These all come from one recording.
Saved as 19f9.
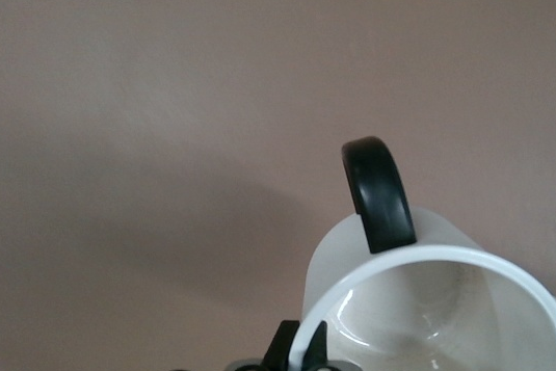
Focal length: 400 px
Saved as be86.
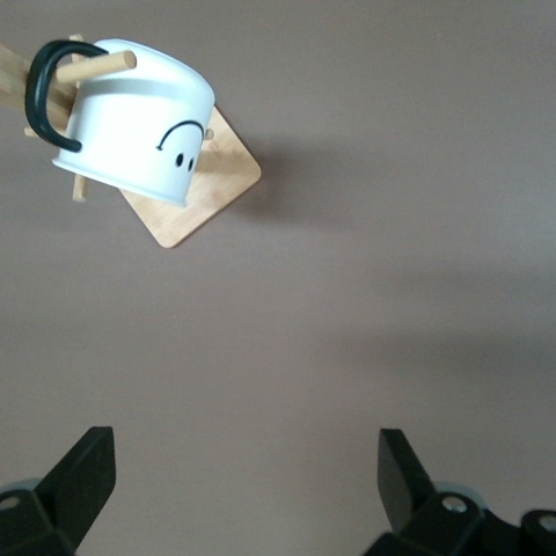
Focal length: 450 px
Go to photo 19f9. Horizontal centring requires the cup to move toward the left.
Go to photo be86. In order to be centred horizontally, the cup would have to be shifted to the right.
